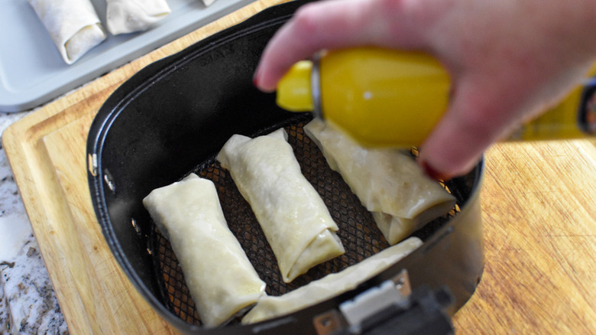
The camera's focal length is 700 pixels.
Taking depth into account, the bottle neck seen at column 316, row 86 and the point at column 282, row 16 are 173 mm apart.
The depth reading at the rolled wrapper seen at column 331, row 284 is 404 mm.
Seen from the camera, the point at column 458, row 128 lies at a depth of 279 mm.
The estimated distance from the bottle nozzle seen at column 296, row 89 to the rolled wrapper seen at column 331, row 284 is 140 mm.
